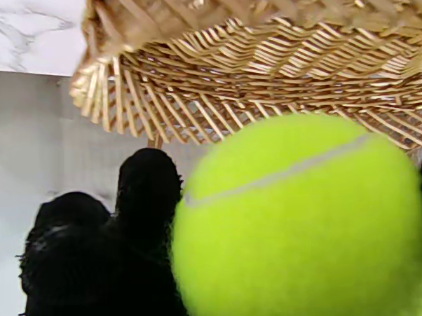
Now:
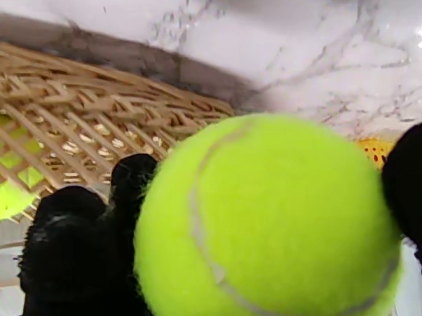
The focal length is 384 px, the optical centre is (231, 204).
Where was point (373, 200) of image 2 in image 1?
moved
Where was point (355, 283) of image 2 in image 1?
moved
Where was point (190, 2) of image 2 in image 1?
out of view
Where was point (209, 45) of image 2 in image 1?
out of view
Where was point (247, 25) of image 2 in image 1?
out of view
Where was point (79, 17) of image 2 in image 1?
out of view
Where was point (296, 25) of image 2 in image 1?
out of view
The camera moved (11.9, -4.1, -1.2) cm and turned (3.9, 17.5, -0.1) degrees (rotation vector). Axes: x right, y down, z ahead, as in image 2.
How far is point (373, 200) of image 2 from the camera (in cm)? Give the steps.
In image 1: it moved, so can't triangulate
Depth by eye ≈ 8.8 cm
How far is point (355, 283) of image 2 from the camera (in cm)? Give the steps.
In image 1: it moved, so can't triangulate
Depth by eye ≈ 8.3 cm
